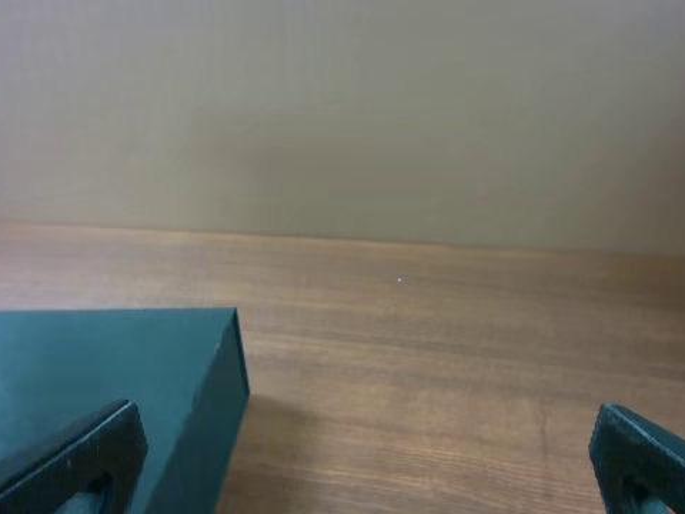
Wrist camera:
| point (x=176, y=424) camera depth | 24.6 cm |
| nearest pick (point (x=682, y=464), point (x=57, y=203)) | point (x=682, y=464) |
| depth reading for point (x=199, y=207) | 68.7 cm |
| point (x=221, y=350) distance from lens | 30.9 cm |
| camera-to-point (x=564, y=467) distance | 29.9 cm |
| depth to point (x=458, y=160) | 57.5 cm |
